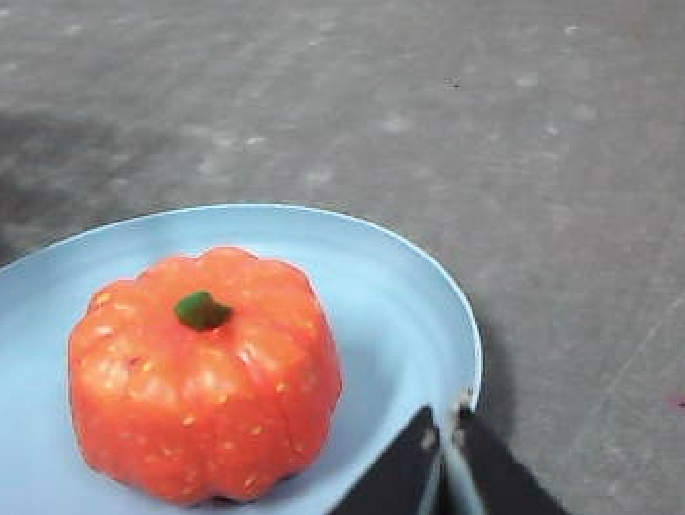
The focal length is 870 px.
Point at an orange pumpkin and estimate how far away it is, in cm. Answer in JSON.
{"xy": [202, 360], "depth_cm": 24.0}
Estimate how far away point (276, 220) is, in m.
0.359
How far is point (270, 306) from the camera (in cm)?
25.6
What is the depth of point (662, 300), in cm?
33.8
